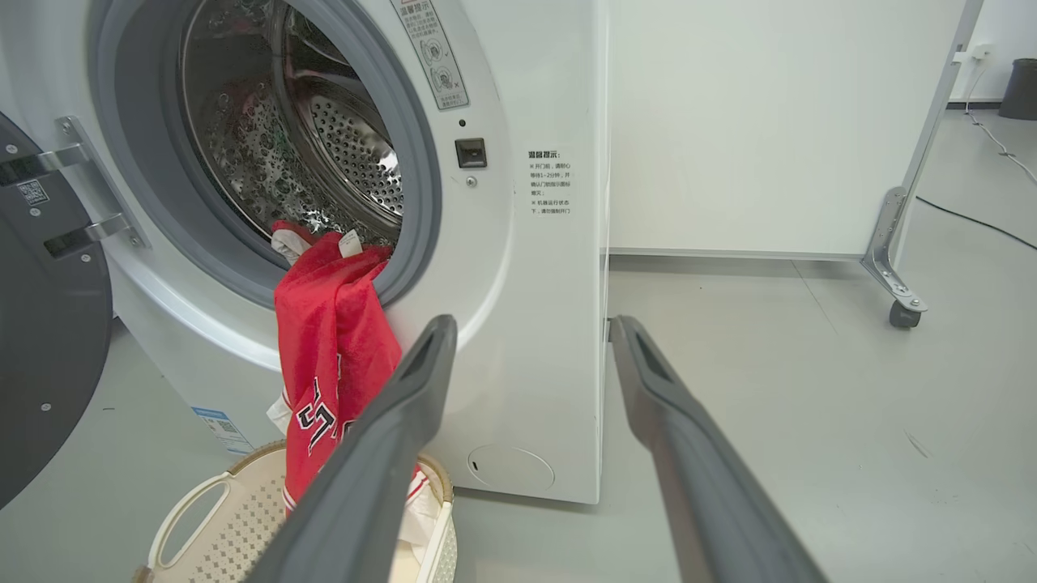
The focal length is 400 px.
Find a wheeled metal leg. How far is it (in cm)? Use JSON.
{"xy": [909, 306], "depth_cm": 73.4}
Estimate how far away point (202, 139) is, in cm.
43.8
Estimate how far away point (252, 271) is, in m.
0.429
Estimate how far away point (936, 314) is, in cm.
79.1
